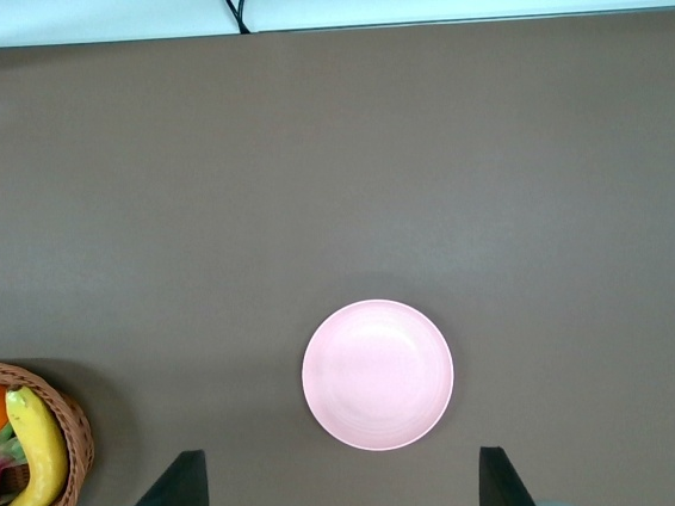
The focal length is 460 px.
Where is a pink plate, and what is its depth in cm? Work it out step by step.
Location: (377, 369)
Edges: (378, 300), (378, 450)
Apparent size = 450 − 300 = 150 px
Real size ≈ 19.6 cm
Distance from the camera = focal length × real size ÷ apparent size = 460 × 19.6 ÷ 150 = 60.1 cm
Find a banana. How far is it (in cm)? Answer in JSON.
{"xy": [38, 432], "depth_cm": 55.4}
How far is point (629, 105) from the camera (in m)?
0.618
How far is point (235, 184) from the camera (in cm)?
62.6
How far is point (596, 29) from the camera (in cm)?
62.0
